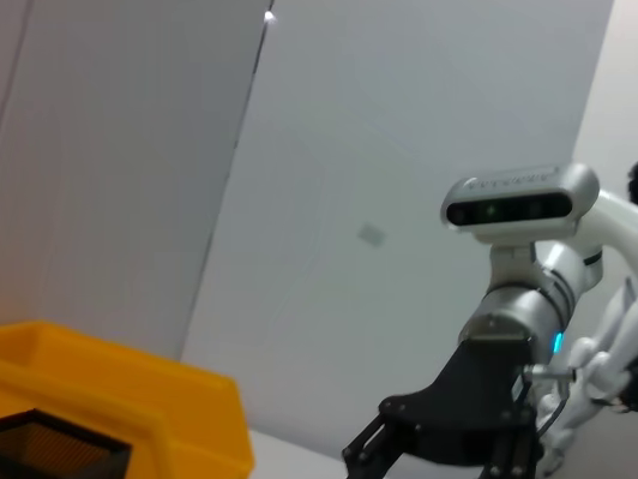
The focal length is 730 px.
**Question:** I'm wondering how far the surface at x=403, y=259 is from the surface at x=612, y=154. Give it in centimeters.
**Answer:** 193.8 centimetres

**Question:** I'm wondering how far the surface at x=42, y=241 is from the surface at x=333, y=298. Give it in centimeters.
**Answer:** 38.7 centimetres

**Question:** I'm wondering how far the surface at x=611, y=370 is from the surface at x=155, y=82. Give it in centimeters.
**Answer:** 158.9 centimetres

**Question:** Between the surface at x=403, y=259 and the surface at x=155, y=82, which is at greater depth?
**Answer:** The surface at x=403, y=259

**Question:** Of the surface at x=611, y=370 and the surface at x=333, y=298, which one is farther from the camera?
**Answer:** The surface at x=611, y=370

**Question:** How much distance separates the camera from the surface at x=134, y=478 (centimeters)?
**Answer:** 47.4 centimetres

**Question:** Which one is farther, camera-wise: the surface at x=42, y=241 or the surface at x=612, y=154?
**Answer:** The surface at x=612, y=154

